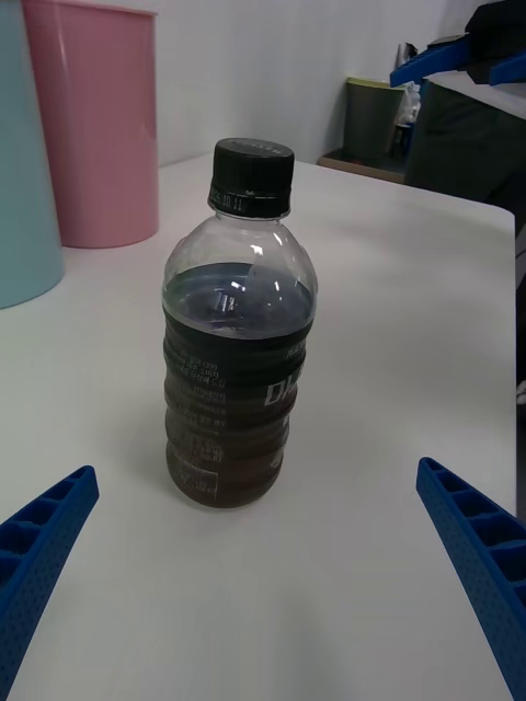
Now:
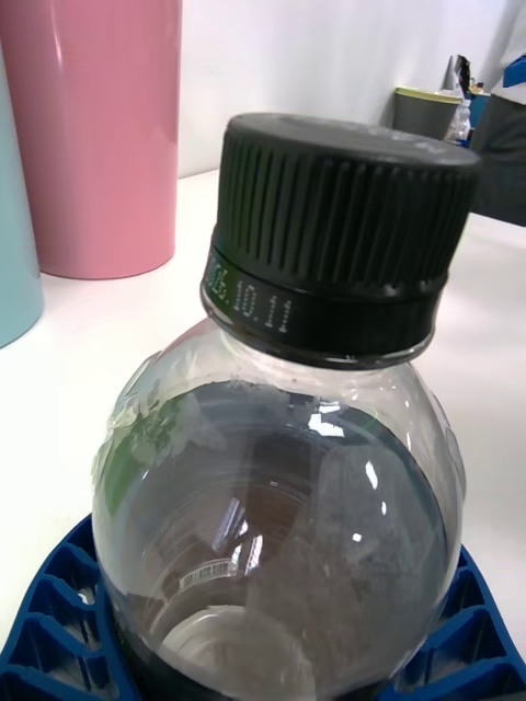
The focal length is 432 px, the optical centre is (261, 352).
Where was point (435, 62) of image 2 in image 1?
[384, 52]
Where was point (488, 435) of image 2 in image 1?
[392, 331]
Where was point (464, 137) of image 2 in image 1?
[413, 120]
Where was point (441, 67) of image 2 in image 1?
[391, 55]
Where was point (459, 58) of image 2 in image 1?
[407, 46]
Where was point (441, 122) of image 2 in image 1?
[390, 107]
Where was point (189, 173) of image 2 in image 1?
[166, 163]
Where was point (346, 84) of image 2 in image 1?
[299, 78]
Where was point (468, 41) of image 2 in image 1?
[415, 29]
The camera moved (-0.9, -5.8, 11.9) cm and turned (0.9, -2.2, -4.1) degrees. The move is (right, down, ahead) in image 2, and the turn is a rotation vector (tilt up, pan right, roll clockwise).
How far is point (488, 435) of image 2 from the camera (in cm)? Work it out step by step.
In image 1: (392, 331)
Lens distortion: small
Corrected for the turn = (392, 331) rotated by (-0.9, 2.2, 4.1) degrees = (411, 348)
Parallax in y = 348 - 435 = -87 px
Pixels from centre = 348 - 352 = -4 px
Depth = (focal length * move down - pixels from centre * move ahead) / parallax = (432 * (-5.8) - (-4) * 11.9) / (-87) = (-2505.6 - (-47.6)) / (-87) = -2458 / (-87) = 28.3 cm
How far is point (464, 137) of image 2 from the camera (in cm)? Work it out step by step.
In image 1: (413, 120)
Lens distortion: small
Corrected for the turn = (413, 120) rotated by (-0.9, 2.2, 4.1) degrees = (447, 137)
Parallax in x = 447 - 464 = -17 px
Pixels from centre = 447 - 261 = 186 px
Depth = (focal length * move right - pixels from centre * move ahead) / parallax = (432 * (-0.9) - 186 * 11.9) / (-17) = (-388.8 - 2213.4) / (-17) = -2602.2 / (-17) = 153.1 cm
